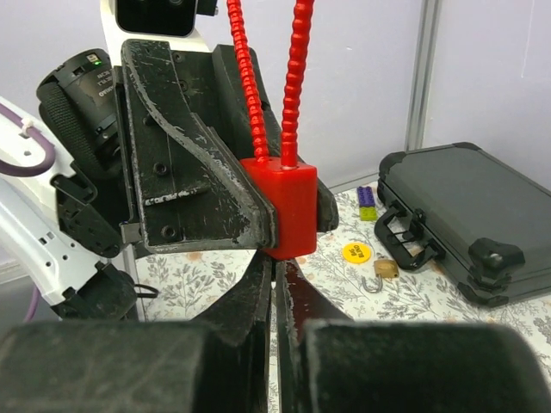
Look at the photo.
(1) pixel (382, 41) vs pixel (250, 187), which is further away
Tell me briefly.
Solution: Farther: pixel (382, 41)
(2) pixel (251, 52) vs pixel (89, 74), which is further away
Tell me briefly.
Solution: Farther: pixel (89, 74)
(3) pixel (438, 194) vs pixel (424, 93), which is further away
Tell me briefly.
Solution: Farther: pixel (424, 93)
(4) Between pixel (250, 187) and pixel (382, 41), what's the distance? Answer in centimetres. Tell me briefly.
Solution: roughly 79.6 cm
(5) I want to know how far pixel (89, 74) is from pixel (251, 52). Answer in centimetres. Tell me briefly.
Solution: About 11.3 cm, straight-line.
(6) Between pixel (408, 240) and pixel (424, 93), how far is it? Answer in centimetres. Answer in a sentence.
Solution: It comes to 42.5 cm.
